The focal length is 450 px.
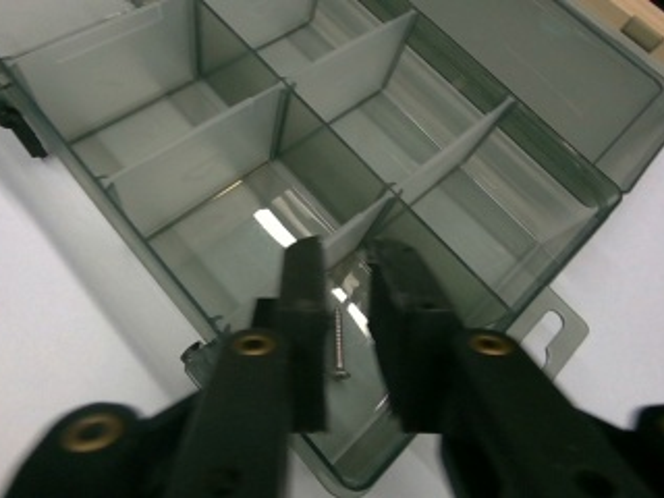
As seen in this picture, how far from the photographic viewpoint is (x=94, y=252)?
14.7 centimetres

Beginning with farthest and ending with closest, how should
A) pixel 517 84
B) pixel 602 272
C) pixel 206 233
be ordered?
1. pixel 517 84
2. pixel 602 272
3. pixel 206 233

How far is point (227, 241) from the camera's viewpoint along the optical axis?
0.158 m

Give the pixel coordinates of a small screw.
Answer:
[339, 343]

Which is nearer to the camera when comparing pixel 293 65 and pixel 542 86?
pixel 293 65

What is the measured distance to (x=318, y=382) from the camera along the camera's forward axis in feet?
0.234

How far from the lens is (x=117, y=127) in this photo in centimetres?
16.7

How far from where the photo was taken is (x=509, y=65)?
225 mm

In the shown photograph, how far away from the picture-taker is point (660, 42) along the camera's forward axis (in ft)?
0.797

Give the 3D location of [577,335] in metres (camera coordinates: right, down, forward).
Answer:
(0.071, 0.025, 0.134)

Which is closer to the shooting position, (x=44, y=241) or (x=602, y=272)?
(x=44, y=241)

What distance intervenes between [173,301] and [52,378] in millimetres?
41

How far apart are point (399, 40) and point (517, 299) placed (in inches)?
4.18

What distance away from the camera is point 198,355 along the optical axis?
92mm

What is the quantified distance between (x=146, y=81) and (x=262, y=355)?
0.451 ft

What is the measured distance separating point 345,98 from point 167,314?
10.7 cm

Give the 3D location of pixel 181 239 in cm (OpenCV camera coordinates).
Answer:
(-5.3, -0.3, 15.5)

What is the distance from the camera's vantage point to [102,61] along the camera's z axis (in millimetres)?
142
